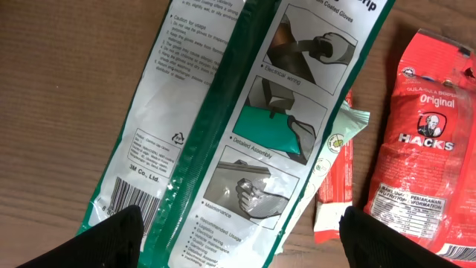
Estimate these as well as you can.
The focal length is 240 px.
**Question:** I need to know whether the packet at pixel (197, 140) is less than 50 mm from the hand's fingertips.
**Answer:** nope

